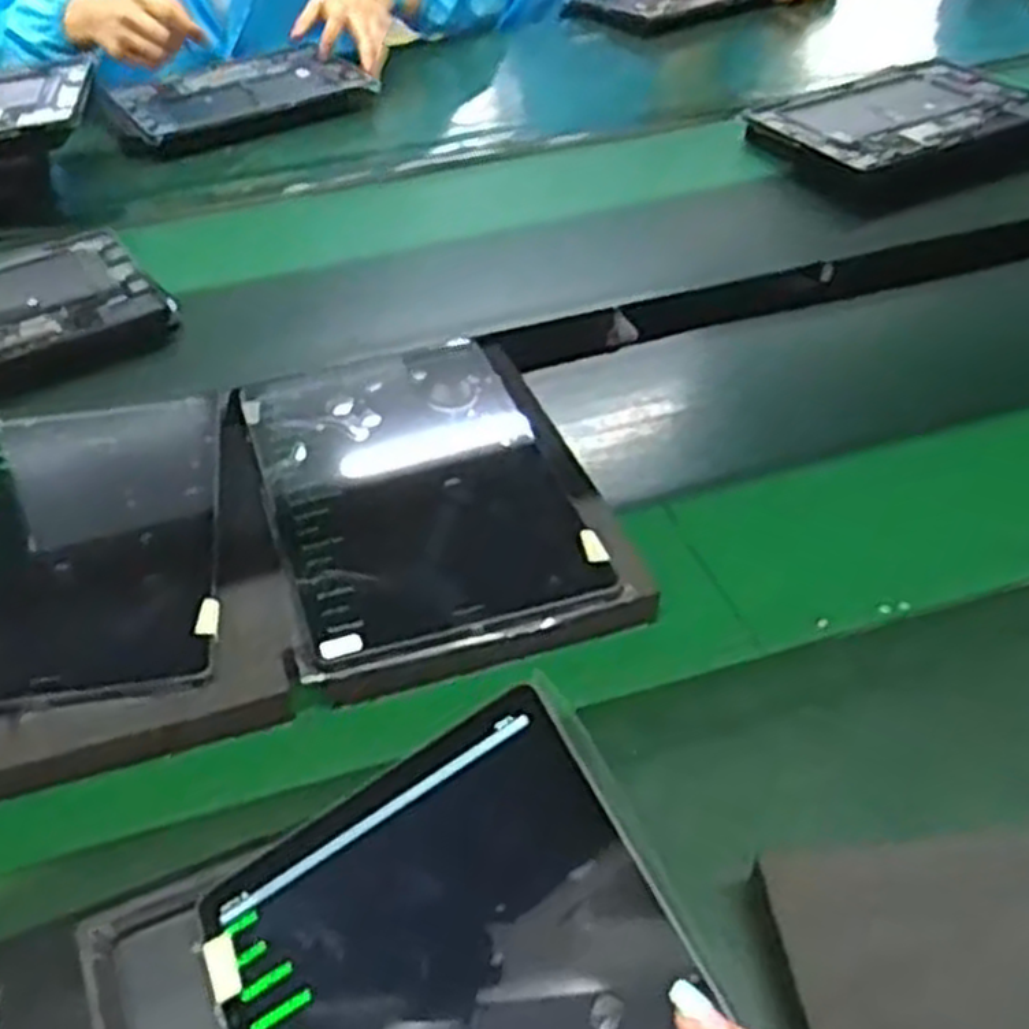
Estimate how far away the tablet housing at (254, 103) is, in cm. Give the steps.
Opposite edges: (107, 129), (368, 76)
True size: about 29.1 cm
Size in the image = sqrt((368 - 107)^2 + (129 - 76)^2) = 266 px
Focal length: about 1070 px
Distance from the camera = focal length * true size / size in the image = 1070 * 29.1 / 266 = 117.1 cm
